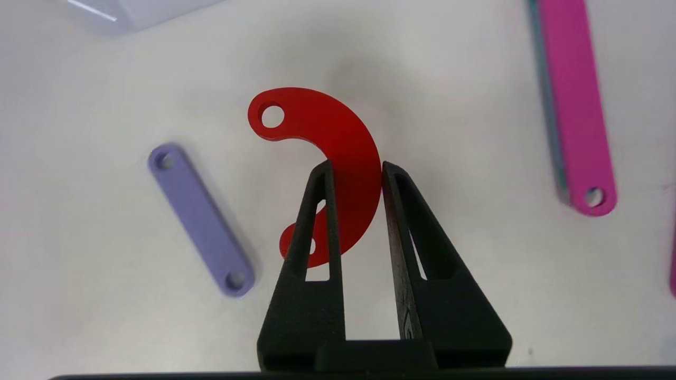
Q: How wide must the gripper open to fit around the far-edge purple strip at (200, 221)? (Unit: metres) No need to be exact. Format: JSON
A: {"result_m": 0.02}
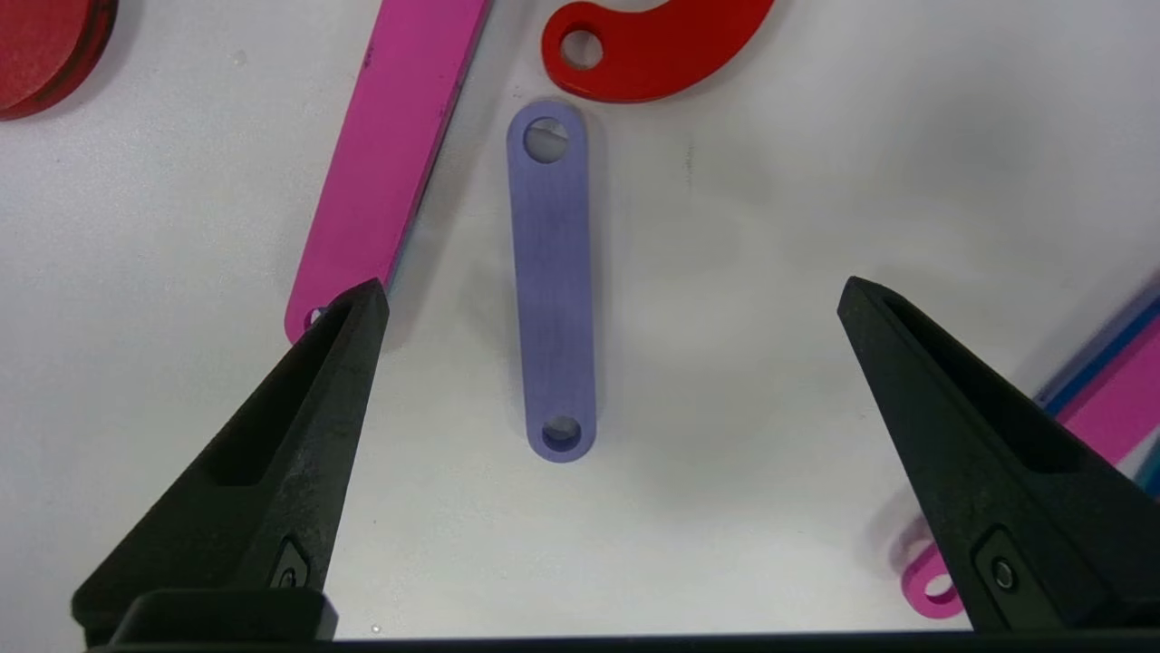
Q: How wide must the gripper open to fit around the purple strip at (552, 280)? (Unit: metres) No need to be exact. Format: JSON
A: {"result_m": 0.02}
